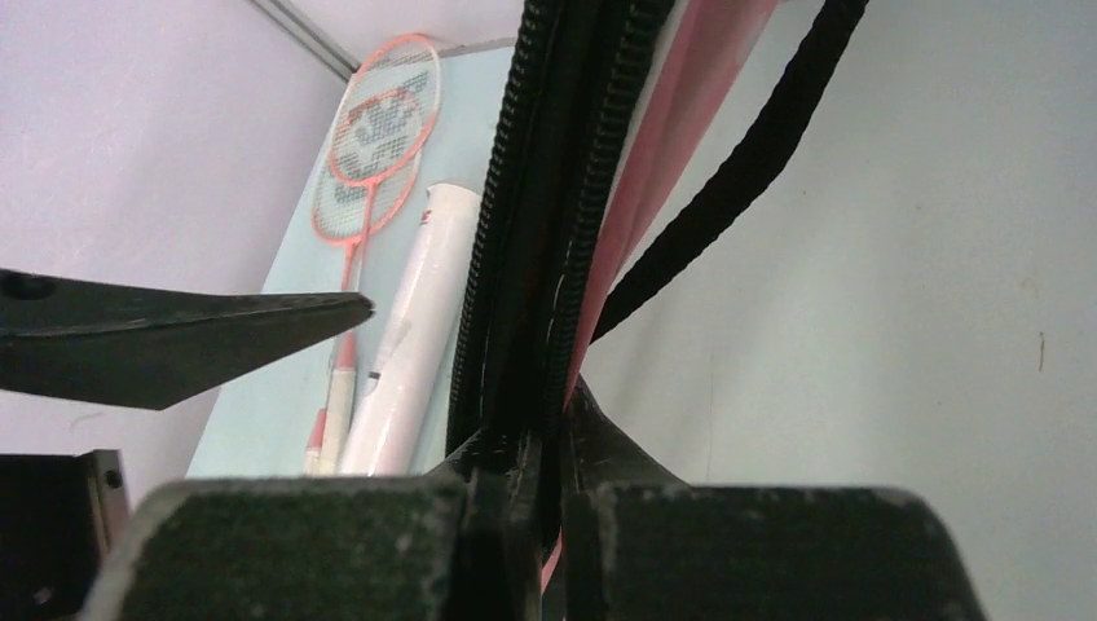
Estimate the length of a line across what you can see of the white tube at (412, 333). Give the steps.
Actual size: about 6.6 cm
Opposite edges: (386, 325), (445, 344)
Size in pixels = sqrt((445 - 386)^2 + (344 - 325)^2) = 62 px
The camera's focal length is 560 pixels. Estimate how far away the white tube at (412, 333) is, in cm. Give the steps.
Distance = focal length * actual size / size in pixels = 560 * 6.6 / 62 = 59.6 cm
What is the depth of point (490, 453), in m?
0.088
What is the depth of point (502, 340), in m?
0.093
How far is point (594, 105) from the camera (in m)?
0.077
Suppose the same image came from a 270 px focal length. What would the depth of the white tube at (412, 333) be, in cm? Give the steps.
Distance = focal length * actual size / size in pixels = 270 * 6.6 / 62 = 28.7 cm
